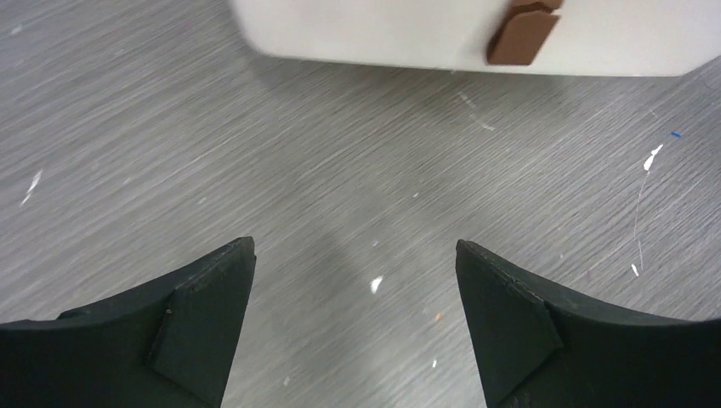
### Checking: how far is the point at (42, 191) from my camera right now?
24.4 centimeters

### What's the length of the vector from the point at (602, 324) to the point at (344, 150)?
21.6 centimeters

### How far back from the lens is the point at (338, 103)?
27.1 centimeters

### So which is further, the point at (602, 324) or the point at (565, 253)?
the point at (565, 253)

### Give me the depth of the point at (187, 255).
24.1 centimeters

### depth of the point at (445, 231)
25.5 centimeters

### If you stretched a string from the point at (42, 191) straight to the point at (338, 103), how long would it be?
21.1 centimeters

